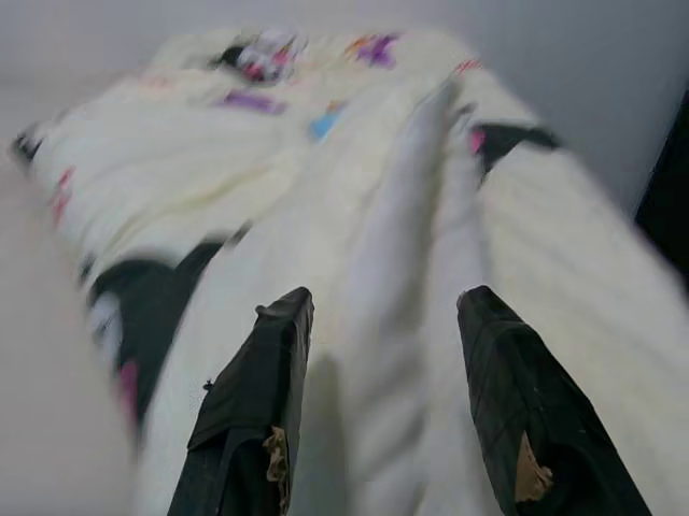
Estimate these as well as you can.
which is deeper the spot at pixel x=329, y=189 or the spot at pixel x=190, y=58 The spot at pixel x=190, y=58
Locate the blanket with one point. x=398, y=215
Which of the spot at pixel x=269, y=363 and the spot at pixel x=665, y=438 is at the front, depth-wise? The spot at pixel x=269, y=363
